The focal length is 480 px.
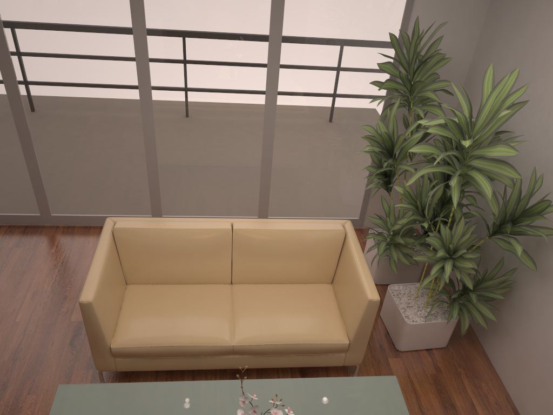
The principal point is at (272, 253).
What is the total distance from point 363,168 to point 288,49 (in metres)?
1.30

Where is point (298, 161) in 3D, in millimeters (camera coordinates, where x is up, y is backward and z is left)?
(843, -4343, -236)

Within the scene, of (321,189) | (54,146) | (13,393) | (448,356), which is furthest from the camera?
(321,189)

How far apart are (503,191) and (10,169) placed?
403 centimetres

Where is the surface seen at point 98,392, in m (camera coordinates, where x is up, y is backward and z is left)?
(-0.73, -2.52, 0.92)

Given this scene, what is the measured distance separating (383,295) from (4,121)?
11.4ft

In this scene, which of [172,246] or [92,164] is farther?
[92,164]

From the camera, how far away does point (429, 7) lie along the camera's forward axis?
3628 mm

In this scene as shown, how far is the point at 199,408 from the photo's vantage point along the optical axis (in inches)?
97.8

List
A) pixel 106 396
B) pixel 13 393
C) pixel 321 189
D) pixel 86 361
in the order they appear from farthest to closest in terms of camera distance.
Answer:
pixel 321 189 > pixel 86 361 > pixel 13 393 > pixel 106 396

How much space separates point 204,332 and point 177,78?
205 cm

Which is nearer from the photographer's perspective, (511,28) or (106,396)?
(106,396)

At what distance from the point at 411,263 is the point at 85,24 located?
10.2 ft

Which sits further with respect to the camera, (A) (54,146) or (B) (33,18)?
(A) (54,146)

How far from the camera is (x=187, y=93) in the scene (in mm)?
3872

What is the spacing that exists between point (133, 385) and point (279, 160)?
2.48 m

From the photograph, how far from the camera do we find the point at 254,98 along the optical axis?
155 inches

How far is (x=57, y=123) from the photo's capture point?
3934 millimetres

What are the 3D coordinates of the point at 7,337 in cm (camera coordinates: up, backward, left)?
(-61, -346, 193)

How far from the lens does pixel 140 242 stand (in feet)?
10.6

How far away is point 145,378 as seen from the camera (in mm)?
3272

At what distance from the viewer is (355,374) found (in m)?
3.40

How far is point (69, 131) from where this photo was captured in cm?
399
